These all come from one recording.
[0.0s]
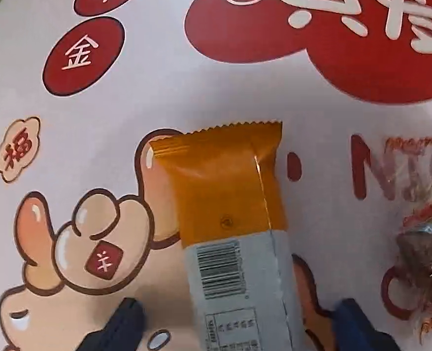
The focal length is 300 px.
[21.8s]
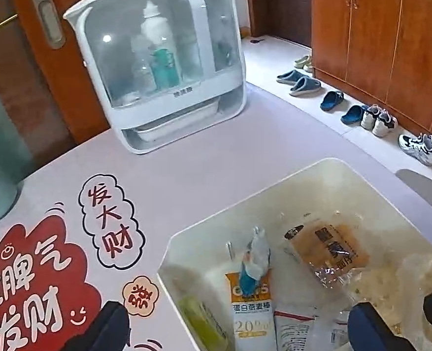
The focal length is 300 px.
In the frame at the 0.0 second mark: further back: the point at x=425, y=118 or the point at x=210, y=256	The point at x=425, y=118
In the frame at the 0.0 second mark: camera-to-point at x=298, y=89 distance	14.3 cm
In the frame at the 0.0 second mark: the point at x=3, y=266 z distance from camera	12.5 cm
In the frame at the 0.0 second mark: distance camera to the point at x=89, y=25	17.2 cm
